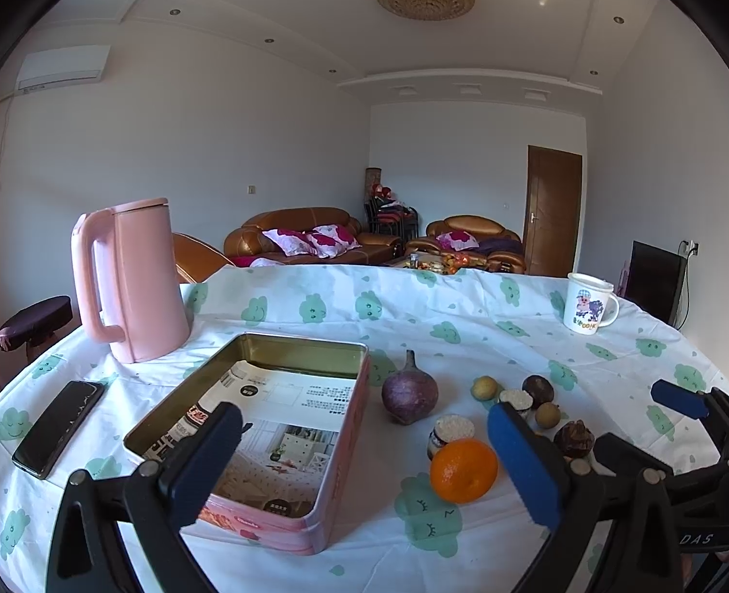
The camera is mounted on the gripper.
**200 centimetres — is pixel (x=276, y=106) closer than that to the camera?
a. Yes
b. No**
b. No

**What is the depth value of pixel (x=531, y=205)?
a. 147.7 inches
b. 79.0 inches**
a. 147.7 inches

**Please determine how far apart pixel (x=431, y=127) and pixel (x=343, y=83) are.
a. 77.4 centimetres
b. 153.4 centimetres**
b. 153.4 centimetres

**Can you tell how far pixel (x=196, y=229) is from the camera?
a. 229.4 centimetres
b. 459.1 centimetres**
a. 229.4 centimetres

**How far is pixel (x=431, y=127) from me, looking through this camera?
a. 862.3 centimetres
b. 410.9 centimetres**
b. 410.9 centimetres

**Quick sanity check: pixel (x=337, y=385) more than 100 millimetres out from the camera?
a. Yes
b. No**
a. Yes

